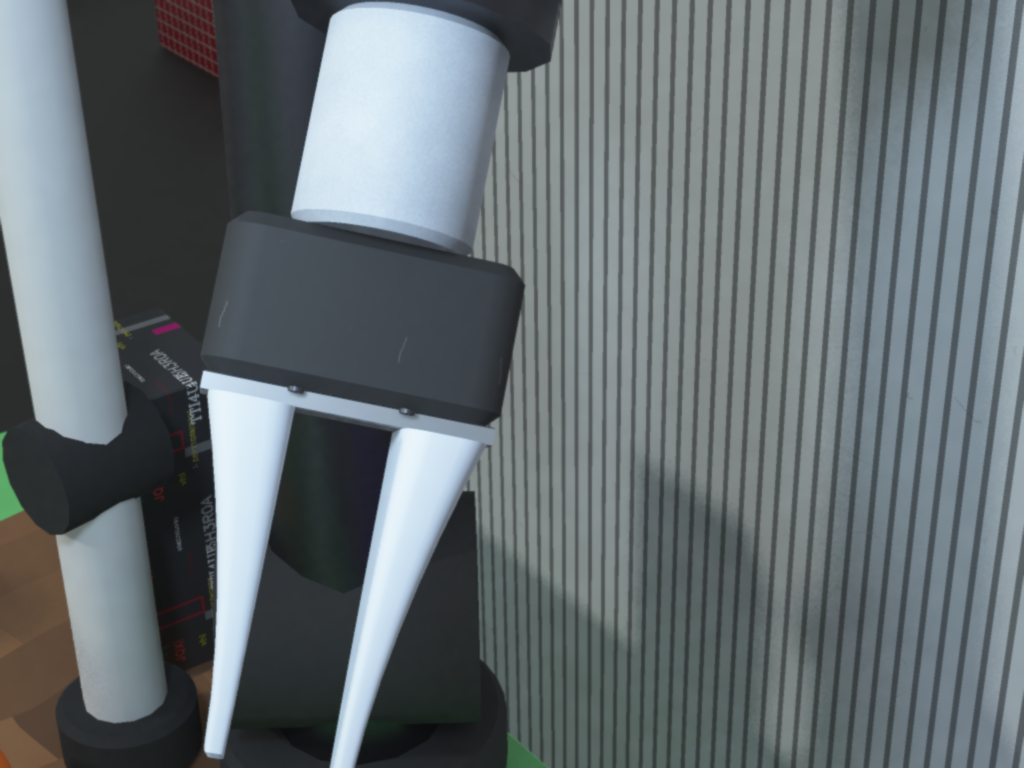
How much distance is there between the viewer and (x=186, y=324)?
10.473 feet

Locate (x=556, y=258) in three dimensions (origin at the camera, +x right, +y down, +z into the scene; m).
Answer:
(0.028, -0.078, 1.147)

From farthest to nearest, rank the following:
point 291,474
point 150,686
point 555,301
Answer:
1. point 555,301
2. point 150,686
3. point 291,474

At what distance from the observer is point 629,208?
107.0cm

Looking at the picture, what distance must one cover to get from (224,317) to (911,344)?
46.2cm

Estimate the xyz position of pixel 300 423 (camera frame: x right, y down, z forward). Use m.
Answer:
(-0.091, 0.017, 0.795)

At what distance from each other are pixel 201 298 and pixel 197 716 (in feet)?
7.898

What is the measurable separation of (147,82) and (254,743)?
138.22 inches

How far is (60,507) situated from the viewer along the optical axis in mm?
822

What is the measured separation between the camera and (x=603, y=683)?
4.146 feet

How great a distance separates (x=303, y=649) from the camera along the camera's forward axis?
2.709 feet

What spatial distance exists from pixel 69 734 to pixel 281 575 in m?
0.157

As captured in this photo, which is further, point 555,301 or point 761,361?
point 555,301

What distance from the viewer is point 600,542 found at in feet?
3.969

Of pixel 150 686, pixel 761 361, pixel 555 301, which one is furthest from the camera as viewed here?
pixel 555 301

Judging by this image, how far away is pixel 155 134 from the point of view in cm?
394.5

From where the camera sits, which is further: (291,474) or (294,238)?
(291,474)

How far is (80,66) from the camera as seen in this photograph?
431.6cm

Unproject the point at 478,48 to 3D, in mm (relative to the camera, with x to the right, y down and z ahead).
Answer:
(-10, -101, 558)

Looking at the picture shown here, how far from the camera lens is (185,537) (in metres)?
0.953

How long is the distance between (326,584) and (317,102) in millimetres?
315

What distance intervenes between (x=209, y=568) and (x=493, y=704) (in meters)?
0.173

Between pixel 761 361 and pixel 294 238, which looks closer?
pixel 294 238
